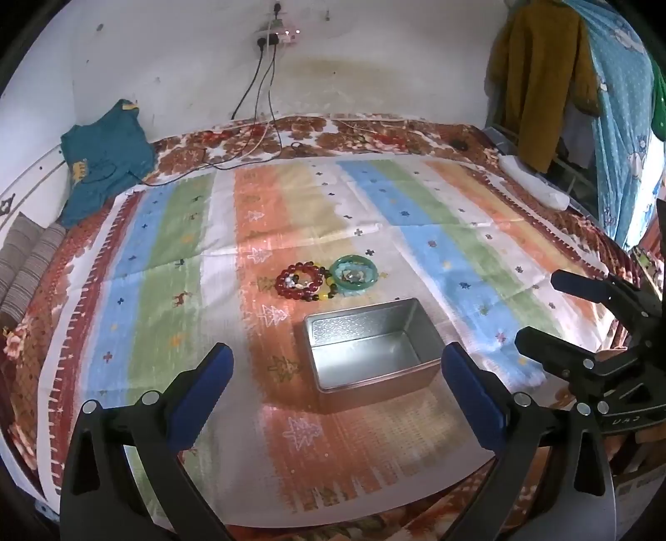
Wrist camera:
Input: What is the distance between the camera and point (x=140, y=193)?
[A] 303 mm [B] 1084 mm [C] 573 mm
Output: C
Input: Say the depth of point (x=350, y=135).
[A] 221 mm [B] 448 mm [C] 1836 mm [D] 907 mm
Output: D
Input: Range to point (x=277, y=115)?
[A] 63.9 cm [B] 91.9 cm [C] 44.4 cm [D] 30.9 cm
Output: B
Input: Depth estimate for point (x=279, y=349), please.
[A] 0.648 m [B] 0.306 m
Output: B
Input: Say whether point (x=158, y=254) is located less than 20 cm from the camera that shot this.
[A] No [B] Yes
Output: A
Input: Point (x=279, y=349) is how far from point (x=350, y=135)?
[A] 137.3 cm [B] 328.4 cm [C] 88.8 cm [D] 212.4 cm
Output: C
